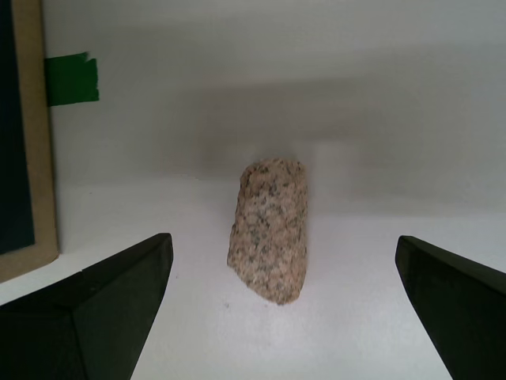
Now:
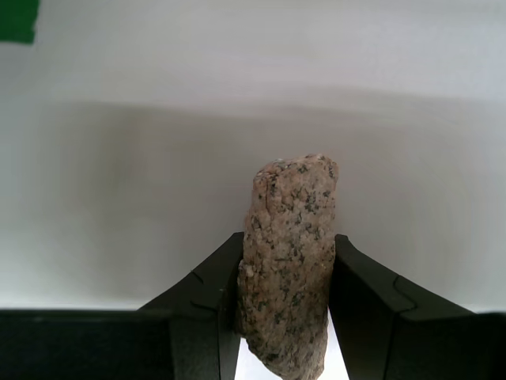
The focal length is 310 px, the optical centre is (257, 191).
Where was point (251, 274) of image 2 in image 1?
moved
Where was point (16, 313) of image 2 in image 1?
on the gripper
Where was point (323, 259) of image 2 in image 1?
moved
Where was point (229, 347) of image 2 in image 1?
on the gripper
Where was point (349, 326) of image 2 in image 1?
on the gripper
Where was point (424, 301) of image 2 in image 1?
on the gripper
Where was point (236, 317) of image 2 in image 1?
on the gripper
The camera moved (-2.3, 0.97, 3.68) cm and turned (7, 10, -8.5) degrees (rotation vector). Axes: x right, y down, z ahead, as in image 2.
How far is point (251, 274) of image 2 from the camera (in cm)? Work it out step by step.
Match in image 1: it moved, so can't triangulate
Depth by eye ≈ 8.0 cm
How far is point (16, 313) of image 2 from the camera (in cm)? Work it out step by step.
Match in image 1: it moves with the camera, so can't triangulate
Depth by eye ≈ 3.6 cm
